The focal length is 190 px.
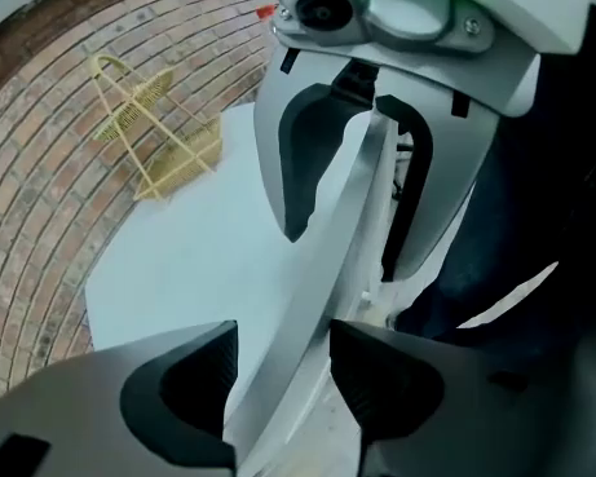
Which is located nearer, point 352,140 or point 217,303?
point 217,303

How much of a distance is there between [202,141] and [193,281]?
0.390 meters

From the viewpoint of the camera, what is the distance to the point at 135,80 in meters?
0.349

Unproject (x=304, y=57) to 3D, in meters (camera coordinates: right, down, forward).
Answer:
(0.005, -0.094, 0.079)

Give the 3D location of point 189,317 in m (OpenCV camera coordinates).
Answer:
(-0.137, 0.103, 0.221)

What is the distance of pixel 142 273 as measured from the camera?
11.87 inches

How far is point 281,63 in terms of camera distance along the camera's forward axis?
86 mm

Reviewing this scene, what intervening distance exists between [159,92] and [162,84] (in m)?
0.017

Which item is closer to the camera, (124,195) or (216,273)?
(216,273)

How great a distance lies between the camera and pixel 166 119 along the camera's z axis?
0.473 m

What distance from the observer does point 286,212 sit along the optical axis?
12.8cm

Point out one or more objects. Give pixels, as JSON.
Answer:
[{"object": "grey chair rail", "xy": [347, 202]}]

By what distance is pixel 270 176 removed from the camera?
119 millimetres

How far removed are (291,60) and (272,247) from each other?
0.186m

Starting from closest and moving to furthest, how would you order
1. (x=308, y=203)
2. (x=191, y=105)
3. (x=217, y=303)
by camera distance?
(x=308, y=203) → (x=217, y=303) → (x=191, y=105)

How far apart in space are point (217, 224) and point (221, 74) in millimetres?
666

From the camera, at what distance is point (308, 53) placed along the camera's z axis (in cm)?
7.7

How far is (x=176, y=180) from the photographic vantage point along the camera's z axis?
367mm
